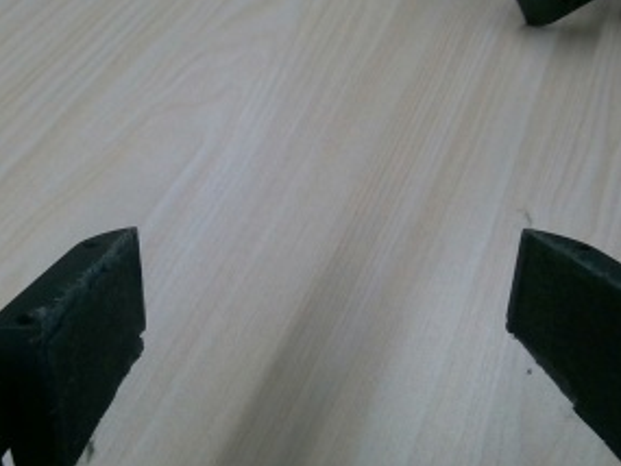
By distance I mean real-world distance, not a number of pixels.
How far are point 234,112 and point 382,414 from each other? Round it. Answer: 5 inches
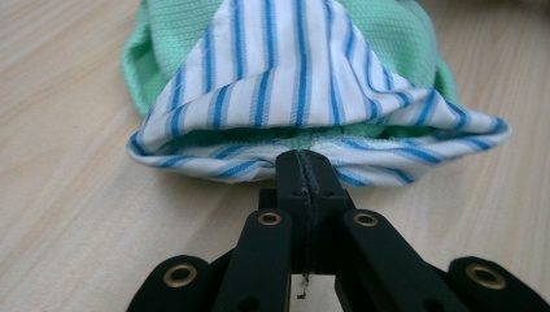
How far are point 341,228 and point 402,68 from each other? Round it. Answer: 3 inches
